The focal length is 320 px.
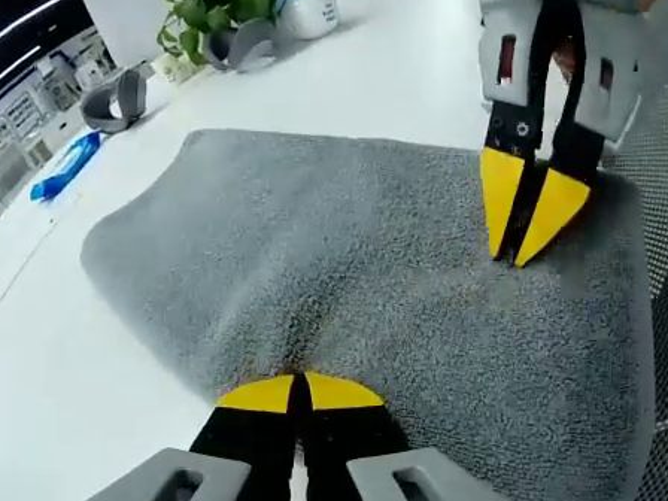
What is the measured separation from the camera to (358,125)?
0.834 ft

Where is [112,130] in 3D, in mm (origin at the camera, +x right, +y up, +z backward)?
(-434, 233, -476)

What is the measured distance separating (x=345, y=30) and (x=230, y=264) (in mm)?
590

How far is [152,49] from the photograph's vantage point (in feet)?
7.381

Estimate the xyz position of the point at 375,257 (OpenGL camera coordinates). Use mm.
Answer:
(19, -3, -143)

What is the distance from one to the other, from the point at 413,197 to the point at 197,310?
0.411 ft

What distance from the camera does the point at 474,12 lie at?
0.504 meters

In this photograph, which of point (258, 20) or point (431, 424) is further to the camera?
point (258, 20)

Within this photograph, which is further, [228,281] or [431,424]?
[228,281]

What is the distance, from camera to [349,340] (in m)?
0.124

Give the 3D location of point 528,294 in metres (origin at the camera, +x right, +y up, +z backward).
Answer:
(0.083, -0.020, -0.115)

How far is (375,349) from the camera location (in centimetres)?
11.9

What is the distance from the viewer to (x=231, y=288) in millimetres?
150

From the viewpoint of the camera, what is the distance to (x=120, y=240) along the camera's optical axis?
0.205 metres

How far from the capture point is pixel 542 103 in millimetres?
104

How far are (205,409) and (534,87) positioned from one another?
209mm

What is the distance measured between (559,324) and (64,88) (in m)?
3.732

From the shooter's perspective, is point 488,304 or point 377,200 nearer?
point 488,304

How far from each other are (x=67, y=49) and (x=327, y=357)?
6.426 m

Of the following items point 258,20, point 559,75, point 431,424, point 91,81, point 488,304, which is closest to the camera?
point 431,424

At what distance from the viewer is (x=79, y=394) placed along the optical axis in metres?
0.141

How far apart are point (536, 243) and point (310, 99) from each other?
283mm

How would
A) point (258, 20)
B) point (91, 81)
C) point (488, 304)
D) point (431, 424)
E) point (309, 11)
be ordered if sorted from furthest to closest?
point (91, 81), point (309, 11), point (258, 20), point (488, 304), point (431, 424)
